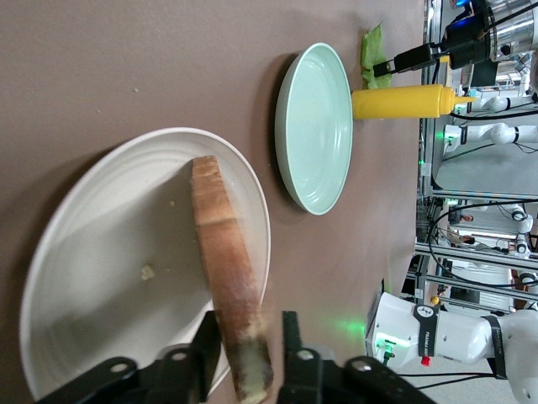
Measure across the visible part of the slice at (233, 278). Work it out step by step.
True size ≈ 2.1 cm
Opposite edges: (208, 285), (253, 274)
Apparent size = √((253 - 208)² + (285 - 274)²) = 46 px
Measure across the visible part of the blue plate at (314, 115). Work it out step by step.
True size ≈ 19.0 cm
Opposite edges: (310, 212), (317, 44)
Apparent size = √((317 - 310)² + (212 - 44)²) = 168 px
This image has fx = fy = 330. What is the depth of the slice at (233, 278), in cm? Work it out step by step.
Distance = focal length · true size / apparent size = 330 · 2.1 / 46 = 15.1 cm
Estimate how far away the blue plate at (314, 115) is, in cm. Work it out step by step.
Distance = focal length · true size / apparent size = 330 · 19.0 / 168 = 37.3 cm
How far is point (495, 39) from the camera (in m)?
0.484
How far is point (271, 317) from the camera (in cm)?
37.6
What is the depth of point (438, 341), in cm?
75.8
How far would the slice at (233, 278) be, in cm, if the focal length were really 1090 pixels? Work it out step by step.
Distance = focal length · true size / apparent size = 1090 · 2.1 / 46 = 49.8 cm
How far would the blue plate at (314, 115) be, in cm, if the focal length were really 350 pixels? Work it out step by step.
Distance = focal length · true size / apparent size = 350 · 19.0 / 168 = 39.6 cm
